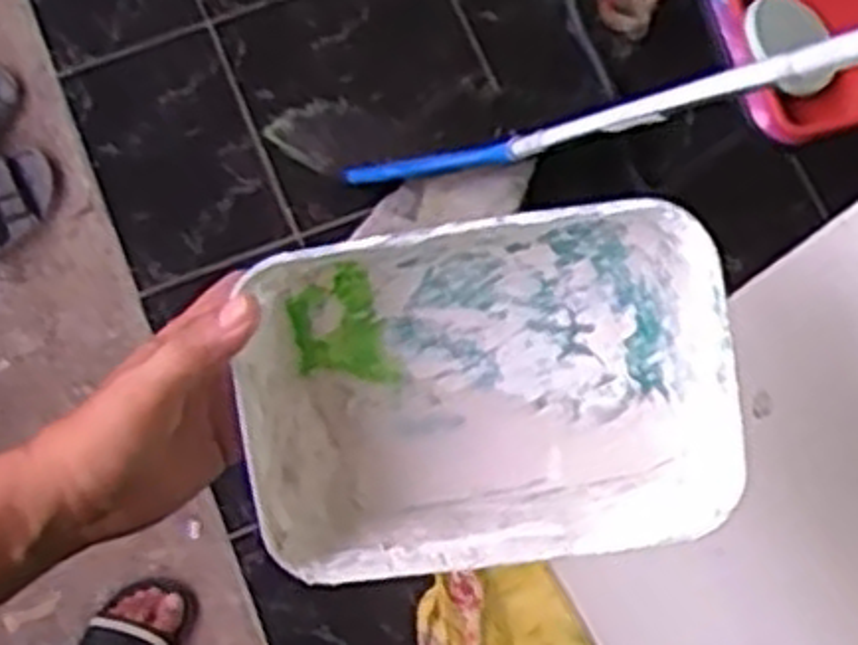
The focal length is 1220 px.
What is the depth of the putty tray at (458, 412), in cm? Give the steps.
Edges: (240, 428), (736, 362)
Physical span ≈ 21.8 cm
Span in the image = √((736 − 240)² + (428 − 362)²) = 500 px
Depth = focal length × physical span ÷ span in the image = 1220 × 21.8 ÷ 500 = 53.2 cm
